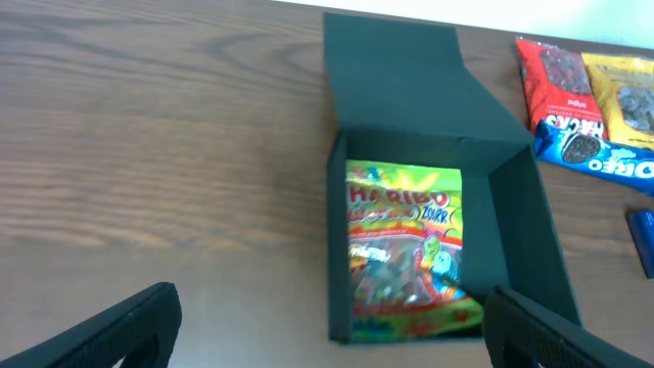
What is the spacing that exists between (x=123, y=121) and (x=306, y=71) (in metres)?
0.218

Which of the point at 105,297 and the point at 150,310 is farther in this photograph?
the point at 105,297

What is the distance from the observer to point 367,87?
1.189 feet

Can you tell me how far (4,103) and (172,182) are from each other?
0.197 meters

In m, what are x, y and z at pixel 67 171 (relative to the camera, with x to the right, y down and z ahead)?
(-0.261, -0.013, 0.327)

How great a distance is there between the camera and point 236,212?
0.337 meters

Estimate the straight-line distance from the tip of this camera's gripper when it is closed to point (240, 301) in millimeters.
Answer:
238

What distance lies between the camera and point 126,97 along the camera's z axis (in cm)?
36.9

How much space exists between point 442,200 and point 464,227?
0.040 metres

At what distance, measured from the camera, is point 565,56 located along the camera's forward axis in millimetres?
467

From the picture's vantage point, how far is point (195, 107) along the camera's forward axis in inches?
14.85

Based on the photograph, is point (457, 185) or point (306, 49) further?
point (306, 49)

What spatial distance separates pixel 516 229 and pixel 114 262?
0.393 metres

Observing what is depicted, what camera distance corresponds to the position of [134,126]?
0.357 meters

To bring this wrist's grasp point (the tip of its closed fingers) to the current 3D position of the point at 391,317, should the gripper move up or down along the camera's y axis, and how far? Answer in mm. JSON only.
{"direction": "down", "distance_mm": 86}

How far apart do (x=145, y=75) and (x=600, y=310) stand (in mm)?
573

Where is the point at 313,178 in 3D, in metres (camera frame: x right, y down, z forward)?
(-0.018, -0.007, 0.365)

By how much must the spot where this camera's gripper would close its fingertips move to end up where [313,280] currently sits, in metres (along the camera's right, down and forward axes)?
(-0.015, 0.060, 0.228)

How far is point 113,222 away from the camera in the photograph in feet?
1.034

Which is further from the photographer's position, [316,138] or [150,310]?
[316,138]

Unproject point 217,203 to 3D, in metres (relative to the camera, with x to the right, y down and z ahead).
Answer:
(-0.114, 0.020, 0.338)

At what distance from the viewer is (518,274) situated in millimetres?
335

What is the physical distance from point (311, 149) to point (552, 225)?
24.8cm

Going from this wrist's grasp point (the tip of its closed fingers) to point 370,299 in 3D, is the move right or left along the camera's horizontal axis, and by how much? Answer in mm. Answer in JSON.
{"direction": "right", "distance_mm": 39}

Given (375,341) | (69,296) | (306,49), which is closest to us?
(375,341)

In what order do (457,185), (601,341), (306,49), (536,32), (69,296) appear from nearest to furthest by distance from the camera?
(601,341) → (69,296) → (457,185) → (306,49) → (536,32)

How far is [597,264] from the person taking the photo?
1.237 feet
